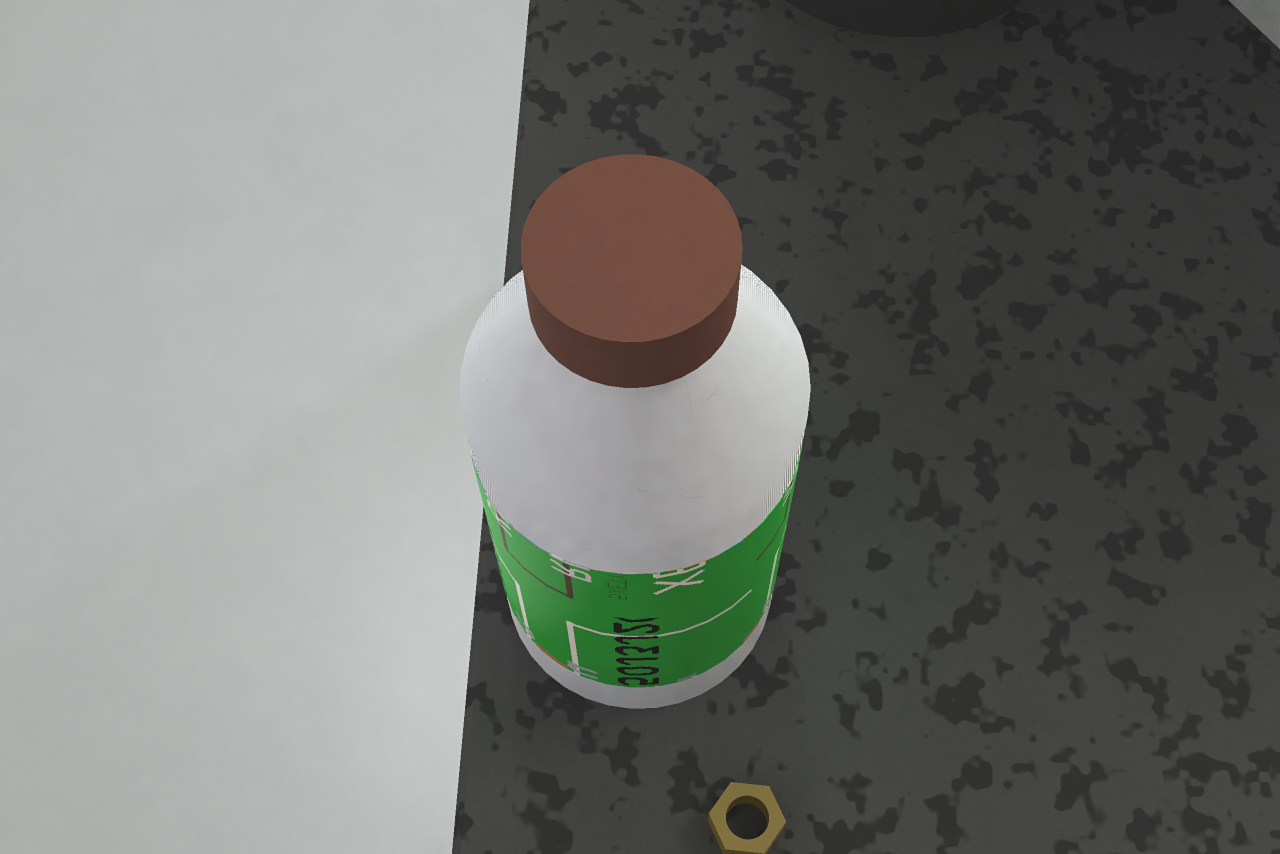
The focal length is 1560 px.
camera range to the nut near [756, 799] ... 300mm
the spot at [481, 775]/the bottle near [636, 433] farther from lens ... the spot at [481, 775]
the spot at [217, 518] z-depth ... 1214mm
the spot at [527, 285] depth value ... 210mm
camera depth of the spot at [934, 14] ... 381mm
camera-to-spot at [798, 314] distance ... 353mm
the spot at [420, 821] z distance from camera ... 1109mm
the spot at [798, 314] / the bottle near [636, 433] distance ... 139mm
